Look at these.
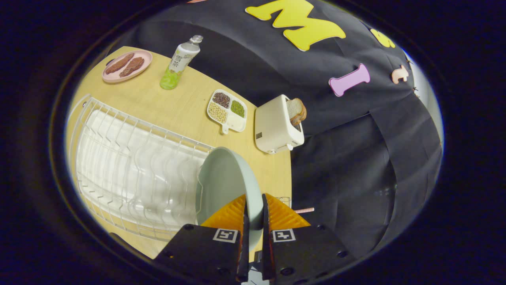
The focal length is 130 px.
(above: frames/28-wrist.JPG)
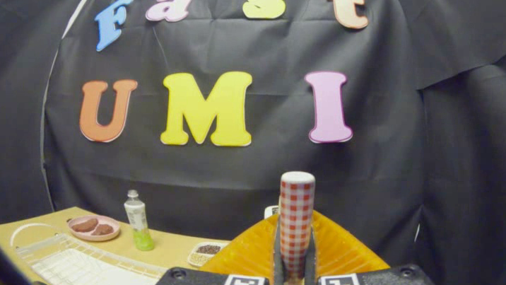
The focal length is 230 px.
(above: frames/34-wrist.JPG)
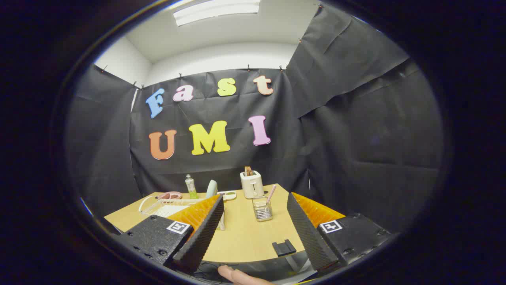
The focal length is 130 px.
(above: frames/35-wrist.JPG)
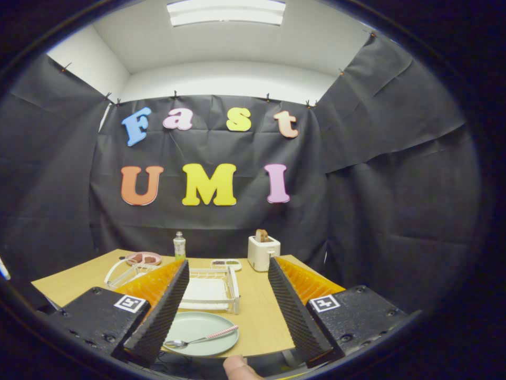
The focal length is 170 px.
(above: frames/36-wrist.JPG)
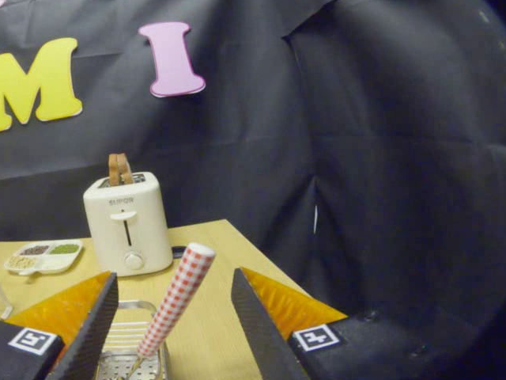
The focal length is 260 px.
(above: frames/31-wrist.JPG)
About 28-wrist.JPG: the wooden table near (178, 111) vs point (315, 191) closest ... the wooden table near (178, 111)
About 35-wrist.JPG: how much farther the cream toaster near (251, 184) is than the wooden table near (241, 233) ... 40cm
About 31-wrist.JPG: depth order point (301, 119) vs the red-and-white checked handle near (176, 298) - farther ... point (301, 119)
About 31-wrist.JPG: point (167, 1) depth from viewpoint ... 58cm
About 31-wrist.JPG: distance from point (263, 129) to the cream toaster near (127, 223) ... 53cm
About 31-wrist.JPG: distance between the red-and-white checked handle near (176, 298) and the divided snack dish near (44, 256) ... 45cm
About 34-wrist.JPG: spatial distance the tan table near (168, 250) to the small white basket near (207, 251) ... 12cm
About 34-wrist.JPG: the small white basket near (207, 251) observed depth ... 58cm
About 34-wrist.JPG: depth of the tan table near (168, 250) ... 58cm
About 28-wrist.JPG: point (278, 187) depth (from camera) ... 52cm
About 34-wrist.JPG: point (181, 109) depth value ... 82cm
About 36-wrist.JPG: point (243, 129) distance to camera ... 118cm
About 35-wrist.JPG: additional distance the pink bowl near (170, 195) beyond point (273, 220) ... 30cm
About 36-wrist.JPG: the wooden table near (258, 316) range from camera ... 35cm
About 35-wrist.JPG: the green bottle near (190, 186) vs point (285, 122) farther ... point (285, 122)
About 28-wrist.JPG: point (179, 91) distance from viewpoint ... 33cm
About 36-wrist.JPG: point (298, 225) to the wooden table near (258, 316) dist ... 87cm
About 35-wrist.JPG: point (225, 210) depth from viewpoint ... 54cm
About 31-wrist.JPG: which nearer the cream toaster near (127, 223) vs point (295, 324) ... point (295, 324)
